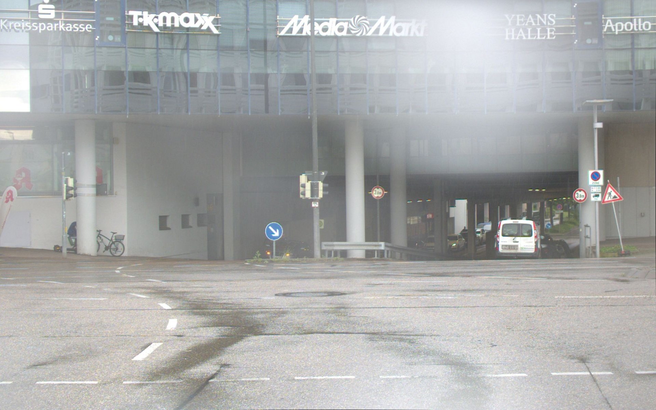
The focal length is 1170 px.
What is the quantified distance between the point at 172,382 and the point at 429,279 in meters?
14.5

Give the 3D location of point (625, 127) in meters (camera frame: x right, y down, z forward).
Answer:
(14.11, -3.44, 55.10)

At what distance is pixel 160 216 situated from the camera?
52.2 meters

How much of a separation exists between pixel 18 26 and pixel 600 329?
112 feet

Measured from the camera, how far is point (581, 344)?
1204cm

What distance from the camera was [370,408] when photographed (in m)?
8.32

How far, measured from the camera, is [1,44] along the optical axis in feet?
142

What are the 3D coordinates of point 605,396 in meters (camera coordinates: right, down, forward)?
(2.09, 1.45, 8.72)

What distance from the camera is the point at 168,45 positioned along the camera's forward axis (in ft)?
148

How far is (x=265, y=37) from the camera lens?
46.4 metres

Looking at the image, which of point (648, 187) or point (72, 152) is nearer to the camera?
point (72, 152)

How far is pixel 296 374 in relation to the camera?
9.98 meters

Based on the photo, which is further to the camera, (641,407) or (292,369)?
(292,369)

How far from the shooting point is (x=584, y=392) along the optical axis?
29.4ft

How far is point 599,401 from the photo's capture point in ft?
28.0

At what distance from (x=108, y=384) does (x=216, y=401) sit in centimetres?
134

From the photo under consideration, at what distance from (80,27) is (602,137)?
22.4 m

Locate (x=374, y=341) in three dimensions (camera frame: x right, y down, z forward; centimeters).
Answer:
(52, 151, 1262)

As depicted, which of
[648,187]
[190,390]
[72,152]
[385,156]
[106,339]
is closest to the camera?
[190,390]

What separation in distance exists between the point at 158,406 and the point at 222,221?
167ft

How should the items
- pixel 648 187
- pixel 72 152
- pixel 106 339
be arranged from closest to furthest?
pixel 106 339 → pixel 72 152 → pixel 648 187

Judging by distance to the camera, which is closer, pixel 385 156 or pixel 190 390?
pixel 190 390

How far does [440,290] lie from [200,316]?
5660 millimetres
